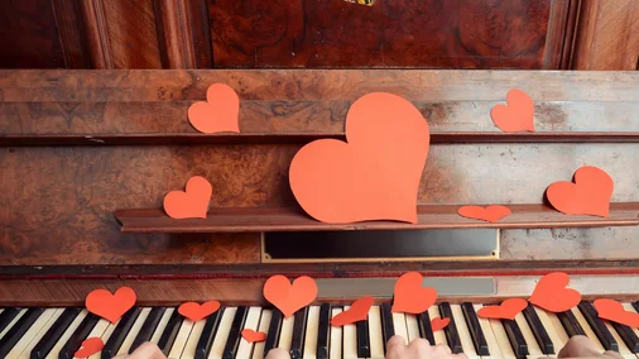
Q: Tell me how far into the scene the heart on music desk shelf at (365, 164) sits, measured from the camera. (in cm) Roughly is fine. Digits only.
A: 54
Q: Tell me how far into the scene the heart cutout on piano key at (618, 312) sits, measured from the camera. (in cm) Roughly is fine. Digits only.
A: 54
Q: Tell me how far into the scene the wooden ledge at (312, 225) sits, measured from the camera. (in cm) Roughly is fine. Digits only.
A: 52
